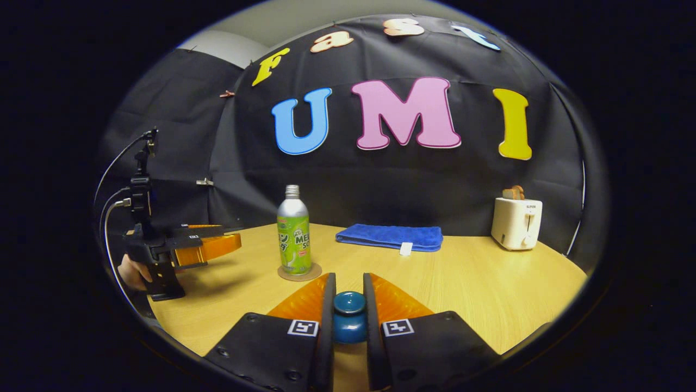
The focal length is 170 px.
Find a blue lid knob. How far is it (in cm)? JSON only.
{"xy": [348, 310], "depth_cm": 8.9}
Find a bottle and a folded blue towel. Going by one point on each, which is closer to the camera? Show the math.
Bottle: pixel (293, 231), depth: about 31.9 cm
Folded blue towel: pixel (389, 237), depth: about 55.5 cm
Comparison: 31.9 < 55.5
Answer: bottle
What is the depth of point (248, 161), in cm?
87.8
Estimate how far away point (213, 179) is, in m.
0.664
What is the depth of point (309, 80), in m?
0.621
